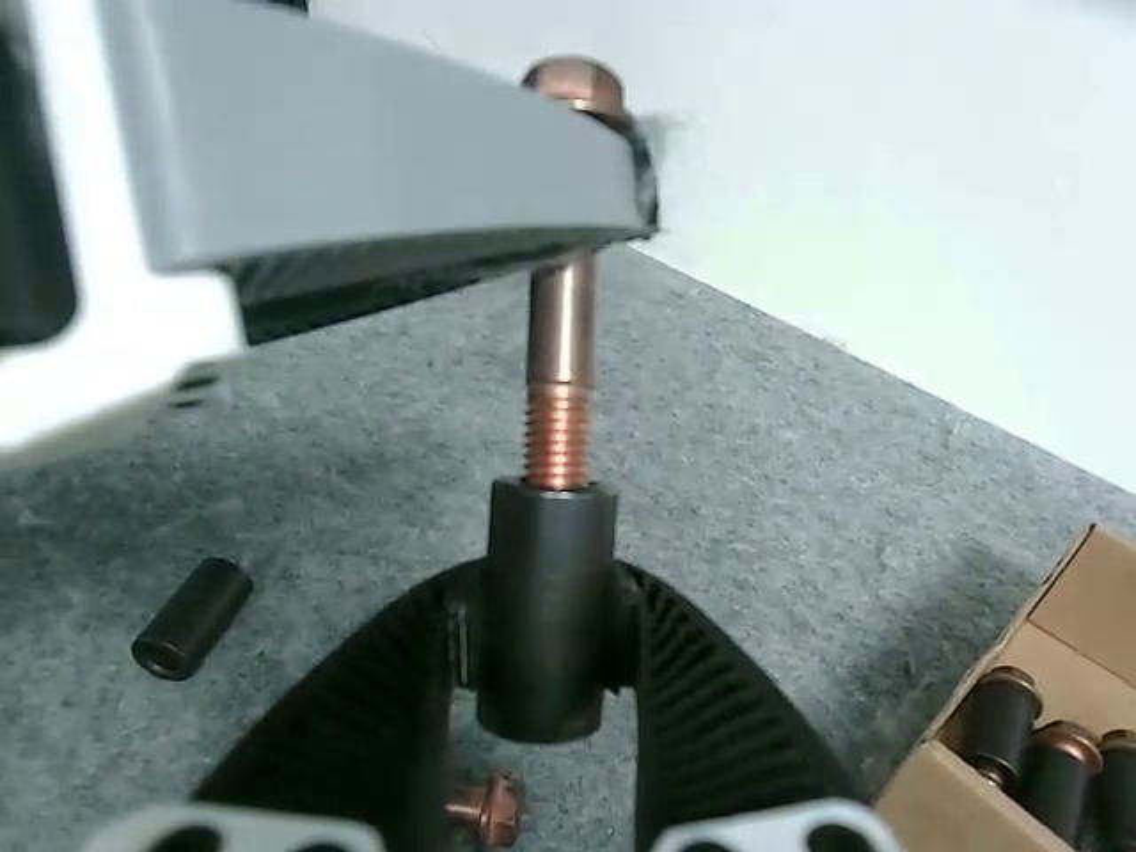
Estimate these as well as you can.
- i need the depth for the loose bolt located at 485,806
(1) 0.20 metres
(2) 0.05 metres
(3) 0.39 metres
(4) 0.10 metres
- (1) 0.20 metres
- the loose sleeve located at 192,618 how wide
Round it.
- 0.02 metres.
